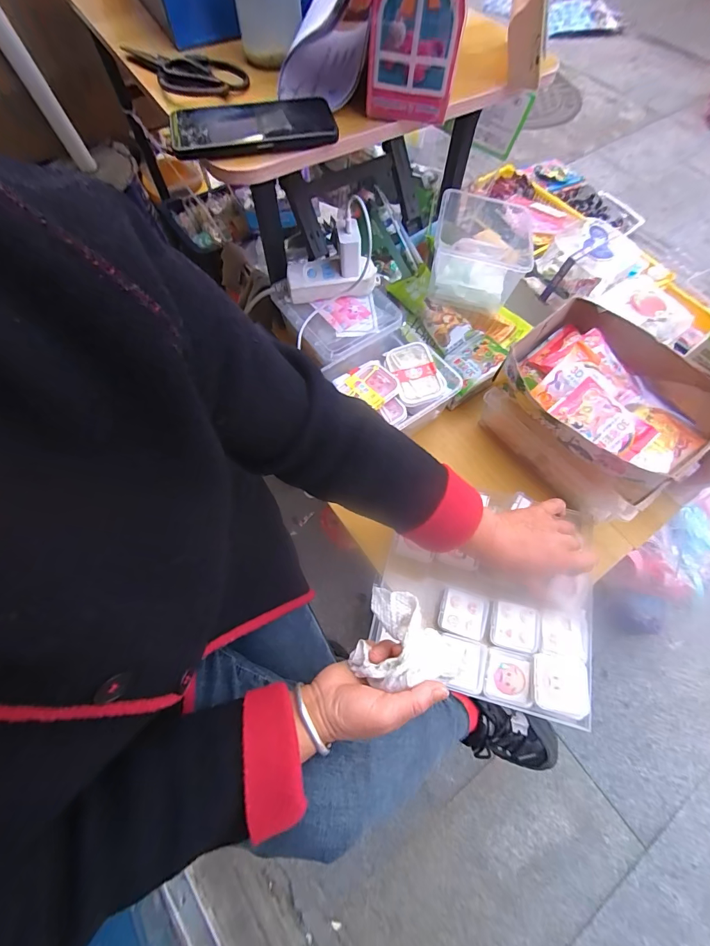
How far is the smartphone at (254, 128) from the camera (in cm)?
39.1
